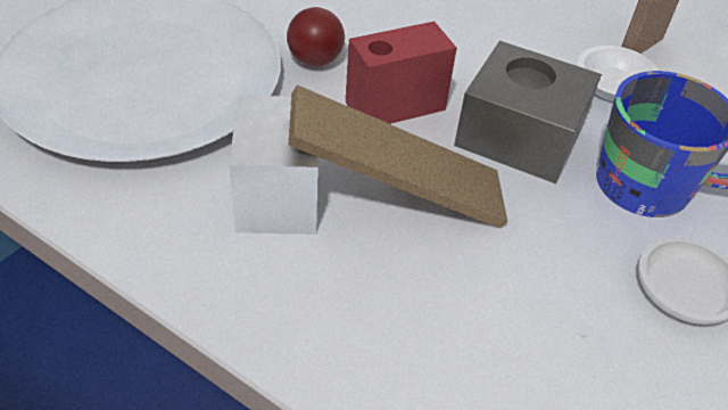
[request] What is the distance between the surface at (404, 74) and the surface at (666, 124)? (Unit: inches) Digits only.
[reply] 6.9
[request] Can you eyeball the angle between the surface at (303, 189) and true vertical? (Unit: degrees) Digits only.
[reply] 0
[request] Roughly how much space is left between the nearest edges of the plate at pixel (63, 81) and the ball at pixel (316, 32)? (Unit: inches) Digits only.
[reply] 0.3
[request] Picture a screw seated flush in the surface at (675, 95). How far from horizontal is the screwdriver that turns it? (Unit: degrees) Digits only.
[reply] 5
